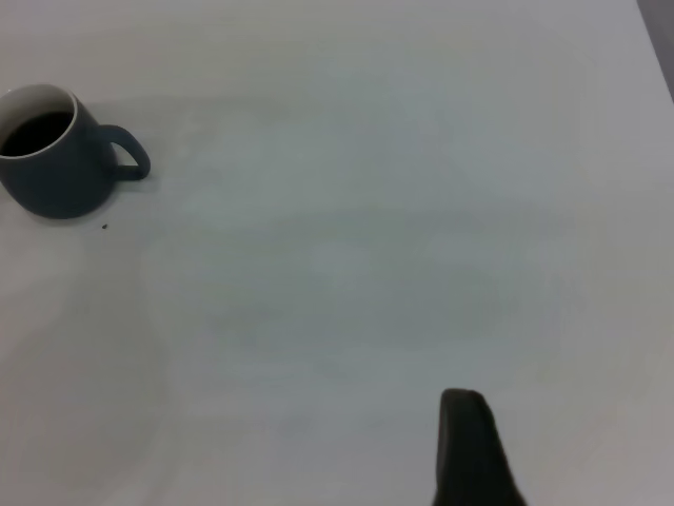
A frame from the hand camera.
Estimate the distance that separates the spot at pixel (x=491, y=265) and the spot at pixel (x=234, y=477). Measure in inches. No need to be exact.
10 inches
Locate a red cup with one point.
no red cup in view
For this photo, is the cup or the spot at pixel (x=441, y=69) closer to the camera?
the cup
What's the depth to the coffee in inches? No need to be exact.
21 inches
